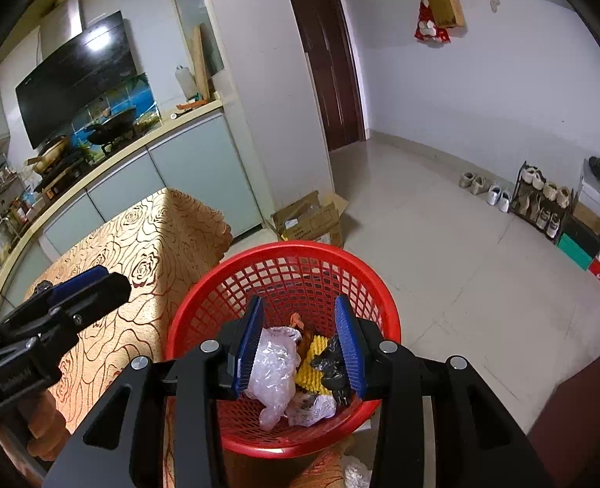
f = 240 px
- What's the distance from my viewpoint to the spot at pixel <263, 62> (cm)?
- about 66 cm
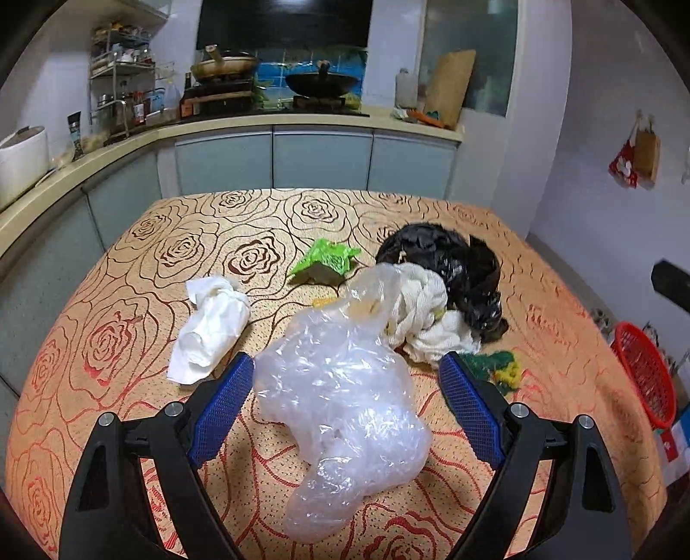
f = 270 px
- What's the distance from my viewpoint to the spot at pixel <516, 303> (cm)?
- about 25 cm
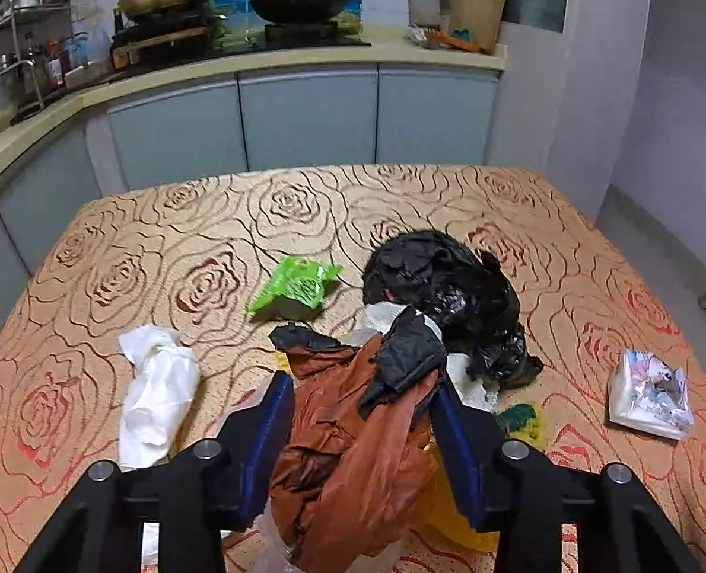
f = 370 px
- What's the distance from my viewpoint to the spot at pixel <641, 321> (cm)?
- about 25 cm
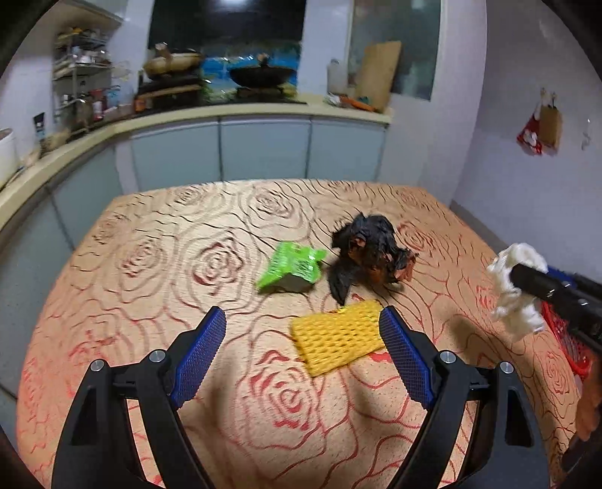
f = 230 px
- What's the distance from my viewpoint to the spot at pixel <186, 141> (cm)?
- about 73 cm
